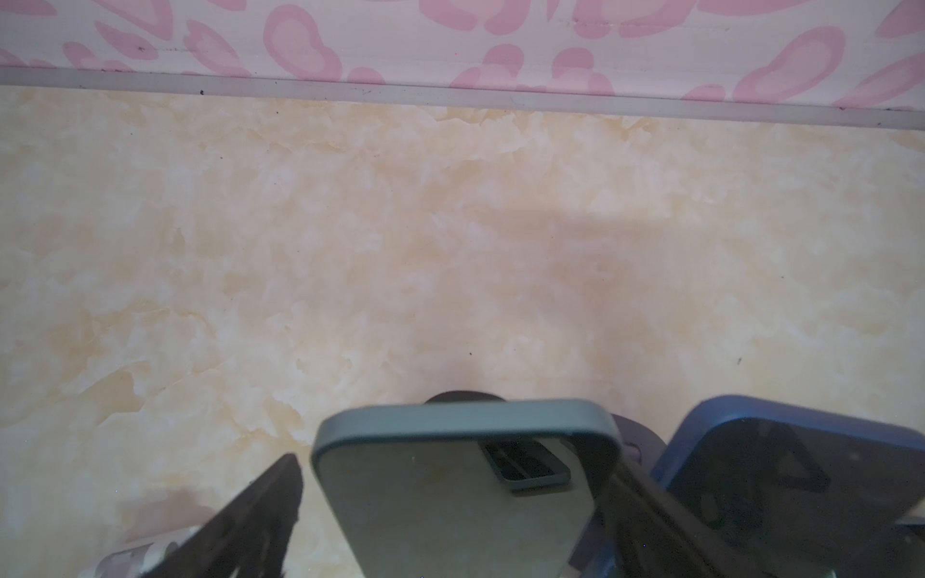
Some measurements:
Question: Distance between end-effector fingertips and the phone at column 450, row 501?
Answer: 0.5 inches

